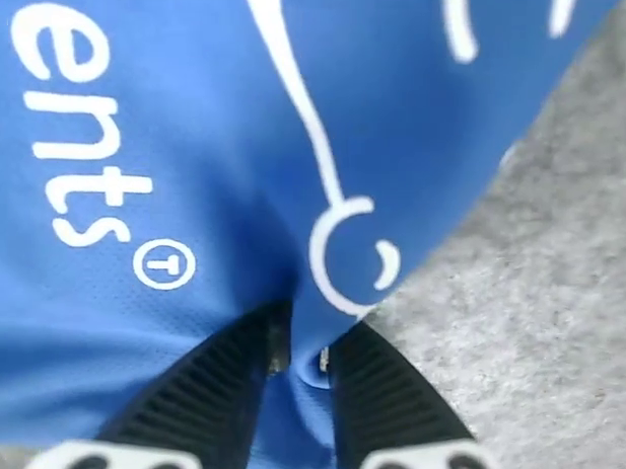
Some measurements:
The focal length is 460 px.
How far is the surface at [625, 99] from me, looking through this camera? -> Somewhere near 9.2 cm.
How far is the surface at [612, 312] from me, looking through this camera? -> Somewhere near 13.4 cm.
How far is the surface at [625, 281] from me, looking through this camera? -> Somewhere near 12.5 cm.
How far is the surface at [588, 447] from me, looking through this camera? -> Somewhere near 18.7 cm.
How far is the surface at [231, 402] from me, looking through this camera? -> Somewhere near 9.3 cm.
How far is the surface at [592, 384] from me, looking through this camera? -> Somewhere near 15.7 cm.
